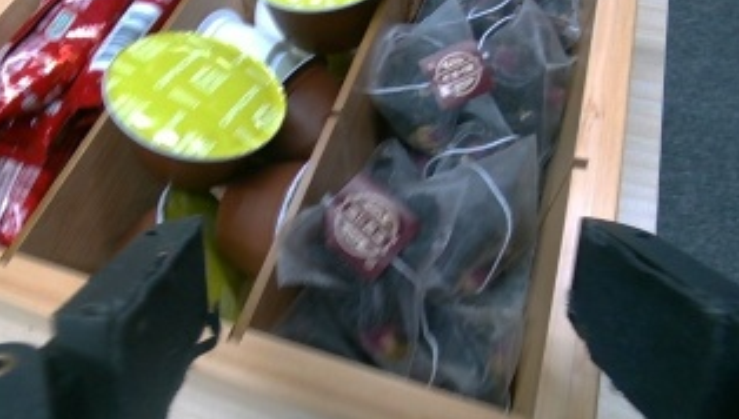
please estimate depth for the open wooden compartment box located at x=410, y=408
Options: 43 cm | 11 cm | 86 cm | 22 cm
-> 11 cm
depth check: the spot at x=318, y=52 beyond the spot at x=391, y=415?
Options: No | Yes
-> Yes
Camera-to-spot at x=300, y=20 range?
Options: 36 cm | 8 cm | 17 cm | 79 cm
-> 17 cm
